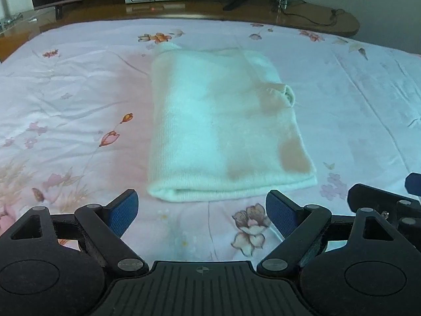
> Camera-to-folded white garment at (222, 124) range?
290 mm
> will need to grip the folded white garment at (222, 124), how wide is it
172 mm
